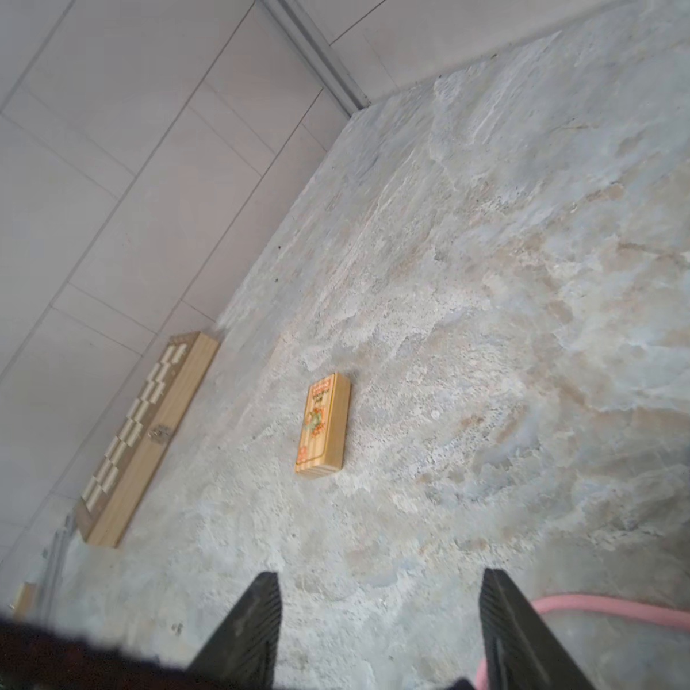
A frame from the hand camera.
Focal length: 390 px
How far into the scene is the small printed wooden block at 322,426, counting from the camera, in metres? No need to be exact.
0.24 m.
